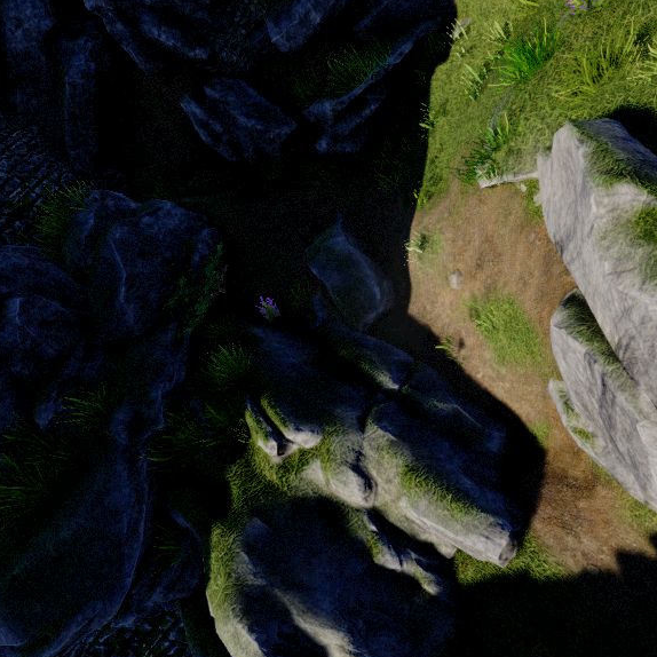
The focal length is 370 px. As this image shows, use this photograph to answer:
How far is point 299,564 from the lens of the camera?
5.08 meters

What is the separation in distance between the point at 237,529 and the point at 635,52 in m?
7.79

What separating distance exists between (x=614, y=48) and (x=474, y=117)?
2329mm

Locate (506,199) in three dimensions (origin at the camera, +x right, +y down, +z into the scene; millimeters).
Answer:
(2618, -1904, 5484)

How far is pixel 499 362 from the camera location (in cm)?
619

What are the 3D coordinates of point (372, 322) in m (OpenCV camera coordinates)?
(0.95, -0.14, 8.07)

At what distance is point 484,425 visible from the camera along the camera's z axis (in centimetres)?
597

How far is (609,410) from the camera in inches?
140

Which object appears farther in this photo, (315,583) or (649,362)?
(315,583)

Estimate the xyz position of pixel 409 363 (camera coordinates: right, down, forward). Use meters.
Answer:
(1.52, 0.66, 7.03)

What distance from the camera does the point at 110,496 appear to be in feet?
19.1

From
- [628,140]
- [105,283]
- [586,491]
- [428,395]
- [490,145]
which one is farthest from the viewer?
[105,283]

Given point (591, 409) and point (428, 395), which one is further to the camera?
point (428, 395)

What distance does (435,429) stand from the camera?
595 centimetres

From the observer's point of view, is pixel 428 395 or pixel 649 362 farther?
pixel 428 395

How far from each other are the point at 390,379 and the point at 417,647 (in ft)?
12.1

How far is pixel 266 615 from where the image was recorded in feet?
15.4

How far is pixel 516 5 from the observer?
21.7 ft

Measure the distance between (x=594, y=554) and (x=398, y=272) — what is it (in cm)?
588

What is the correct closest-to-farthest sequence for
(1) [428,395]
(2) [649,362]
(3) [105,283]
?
(2) [649,362], (1) [428,395], (3) [105,283]

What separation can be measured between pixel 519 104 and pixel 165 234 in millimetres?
8040

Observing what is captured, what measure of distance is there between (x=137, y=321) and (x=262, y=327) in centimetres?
279

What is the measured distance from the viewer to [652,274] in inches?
103
